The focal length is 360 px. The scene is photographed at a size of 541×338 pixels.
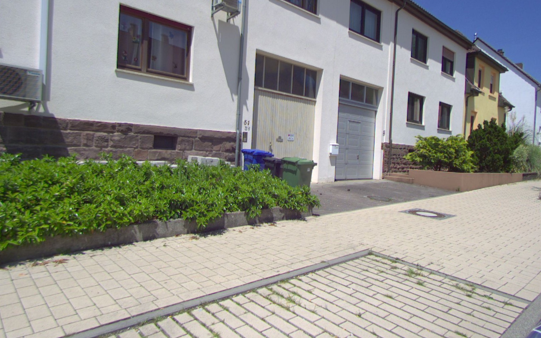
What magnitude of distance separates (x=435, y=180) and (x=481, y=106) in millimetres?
11344

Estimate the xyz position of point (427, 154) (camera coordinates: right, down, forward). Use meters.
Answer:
(6.19, -0.57, 14.24)

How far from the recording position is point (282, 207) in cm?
668

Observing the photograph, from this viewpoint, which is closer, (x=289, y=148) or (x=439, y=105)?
(x=289, y=148)

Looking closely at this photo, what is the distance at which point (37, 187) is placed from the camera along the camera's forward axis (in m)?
4.40

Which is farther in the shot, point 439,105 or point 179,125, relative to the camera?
point 439,105

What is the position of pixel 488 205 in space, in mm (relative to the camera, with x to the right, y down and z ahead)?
(5856, 935, 9827)

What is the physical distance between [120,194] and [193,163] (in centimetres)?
334

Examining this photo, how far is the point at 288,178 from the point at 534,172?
17.6 metres

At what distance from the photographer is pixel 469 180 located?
13126mm

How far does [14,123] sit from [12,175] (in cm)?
203

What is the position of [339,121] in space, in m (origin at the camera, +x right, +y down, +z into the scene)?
(2.52, -1.68, 13.03)

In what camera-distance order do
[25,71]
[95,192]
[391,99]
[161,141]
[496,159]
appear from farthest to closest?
[496,159]
[391,99]
[161,141]
[25,71]
[95,192]

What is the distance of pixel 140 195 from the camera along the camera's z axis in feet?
17.7

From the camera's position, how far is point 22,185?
4.29m

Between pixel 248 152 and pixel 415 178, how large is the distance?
8124 mm

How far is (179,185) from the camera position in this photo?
567 cm

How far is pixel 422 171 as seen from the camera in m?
13.9

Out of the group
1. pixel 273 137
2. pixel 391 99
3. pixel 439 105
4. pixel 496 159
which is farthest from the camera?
pixel 439 105

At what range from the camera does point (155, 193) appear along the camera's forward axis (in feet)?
17.1

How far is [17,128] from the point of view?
6.07 m

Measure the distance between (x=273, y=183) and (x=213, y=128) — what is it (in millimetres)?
2449

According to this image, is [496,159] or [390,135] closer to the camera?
[390,135]
